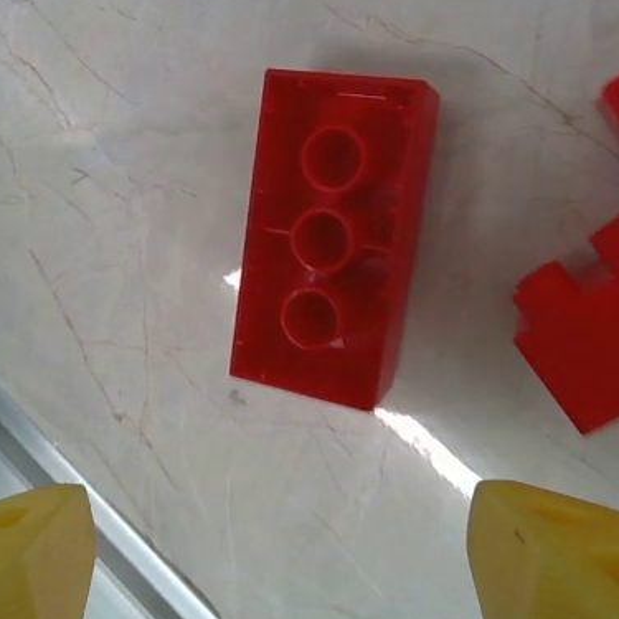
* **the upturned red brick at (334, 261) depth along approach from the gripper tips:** 49 millimetres
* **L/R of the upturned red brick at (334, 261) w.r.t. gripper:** right
